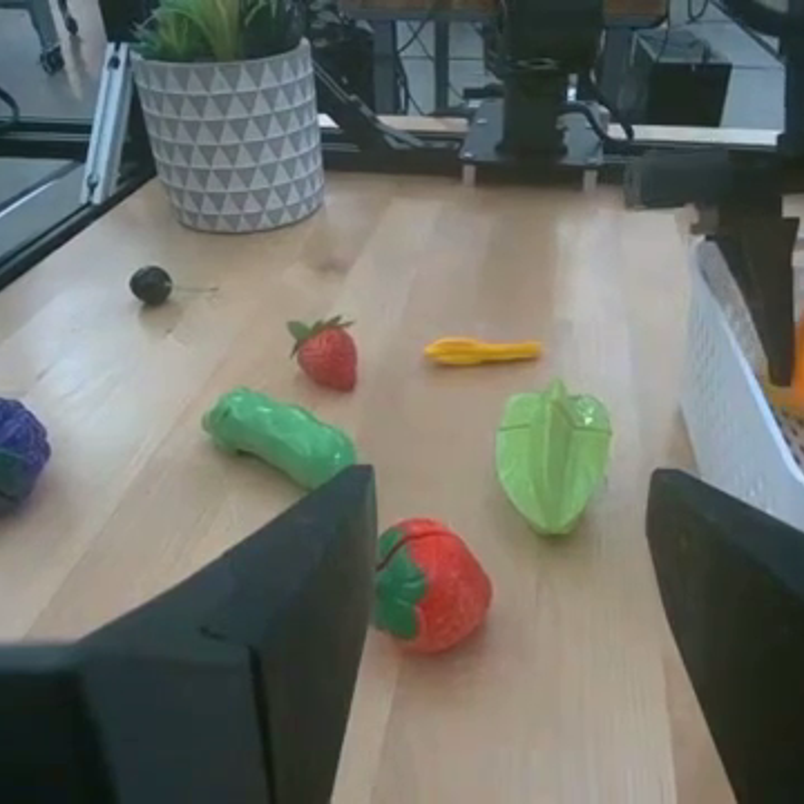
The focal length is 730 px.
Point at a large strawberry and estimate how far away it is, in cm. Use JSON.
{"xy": [429, 577], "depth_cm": 24.6}
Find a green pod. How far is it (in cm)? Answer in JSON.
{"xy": [255, 425], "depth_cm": 33.5}
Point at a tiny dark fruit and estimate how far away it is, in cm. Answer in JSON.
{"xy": [152, 282], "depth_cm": 46.6}
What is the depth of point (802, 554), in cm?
7.9
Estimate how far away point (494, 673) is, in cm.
25.9
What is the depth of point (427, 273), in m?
0.51
